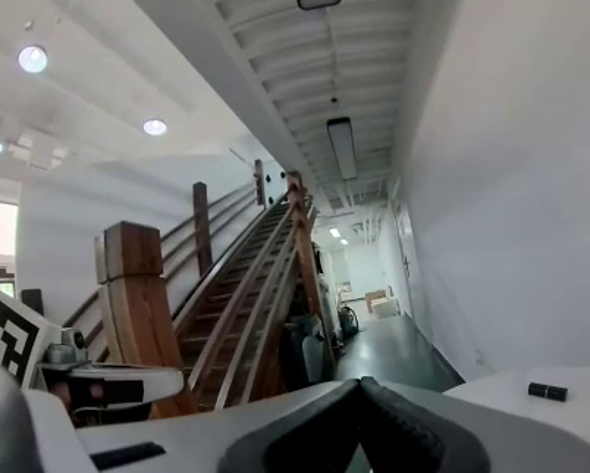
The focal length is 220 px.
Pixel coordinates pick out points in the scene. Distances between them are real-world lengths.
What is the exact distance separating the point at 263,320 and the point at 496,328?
1527 mm

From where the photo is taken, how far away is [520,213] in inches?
20.15

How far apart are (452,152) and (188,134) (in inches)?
129.98

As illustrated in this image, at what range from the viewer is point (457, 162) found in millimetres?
958

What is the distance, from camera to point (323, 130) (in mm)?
2319

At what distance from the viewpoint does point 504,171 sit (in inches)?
22.61

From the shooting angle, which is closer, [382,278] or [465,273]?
[465,273]

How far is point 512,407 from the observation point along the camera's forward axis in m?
0.18

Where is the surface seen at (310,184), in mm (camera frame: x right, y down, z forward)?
(207, -766, 3295)

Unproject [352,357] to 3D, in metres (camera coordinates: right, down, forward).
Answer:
(0.663, 1.513, 2.452)

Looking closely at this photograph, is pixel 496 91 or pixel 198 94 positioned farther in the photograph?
pixel 198 94

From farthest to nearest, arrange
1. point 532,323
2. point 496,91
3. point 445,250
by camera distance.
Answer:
point 445,250 → point 496,91 → point 532,323

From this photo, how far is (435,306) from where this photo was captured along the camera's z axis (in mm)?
1728

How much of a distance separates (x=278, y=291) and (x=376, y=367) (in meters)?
1.34

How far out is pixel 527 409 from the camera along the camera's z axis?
161 millimetres

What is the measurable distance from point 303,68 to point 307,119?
0.62 m

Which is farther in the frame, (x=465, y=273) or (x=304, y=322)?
(x=304, y=322)

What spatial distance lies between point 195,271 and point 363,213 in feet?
8.70

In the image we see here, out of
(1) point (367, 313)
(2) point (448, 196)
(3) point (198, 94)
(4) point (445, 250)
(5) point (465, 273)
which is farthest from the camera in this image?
(1) point (367, 313)

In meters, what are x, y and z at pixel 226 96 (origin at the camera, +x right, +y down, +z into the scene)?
(-0.509, -0.963, 1.491)

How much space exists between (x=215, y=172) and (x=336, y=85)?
2389mm

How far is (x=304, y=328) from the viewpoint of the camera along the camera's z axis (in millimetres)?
1817

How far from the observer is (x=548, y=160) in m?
0.35
